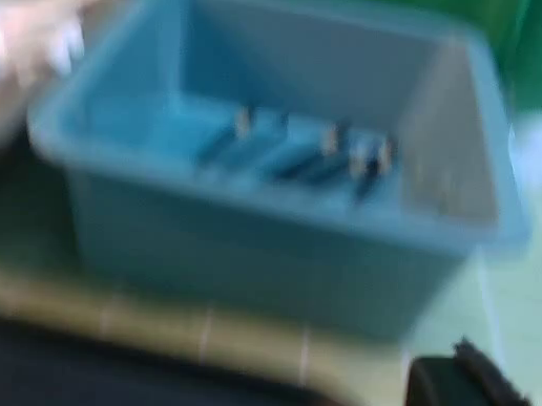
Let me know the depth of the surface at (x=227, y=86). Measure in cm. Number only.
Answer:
65.1
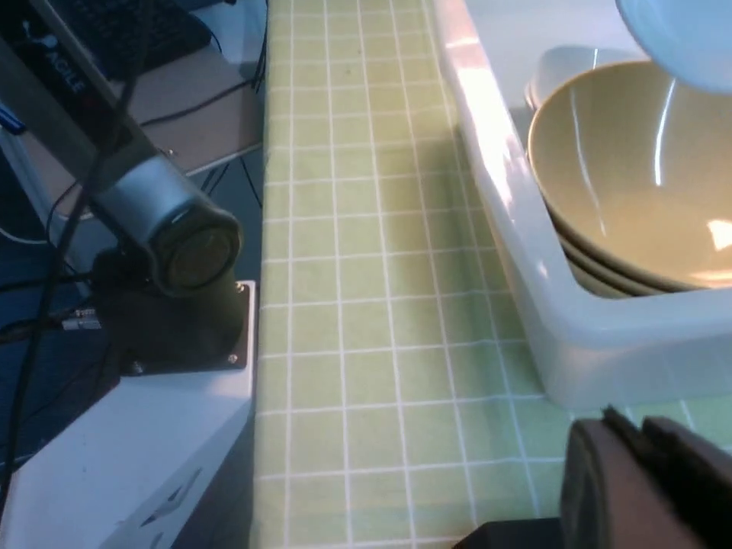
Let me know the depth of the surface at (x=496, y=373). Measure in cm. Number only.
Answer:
48.9
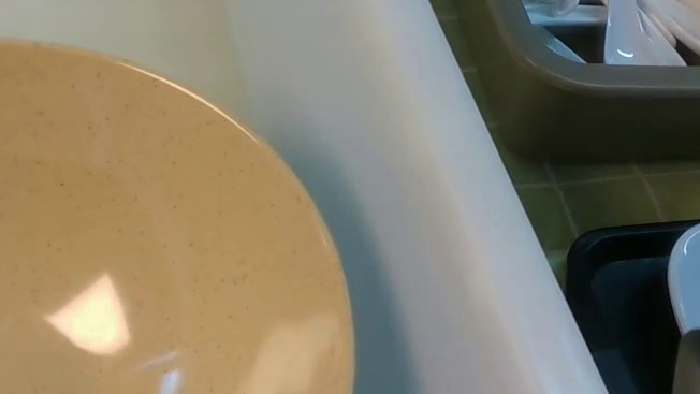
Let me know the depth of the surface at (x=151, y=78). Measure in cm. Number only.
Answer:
33.6
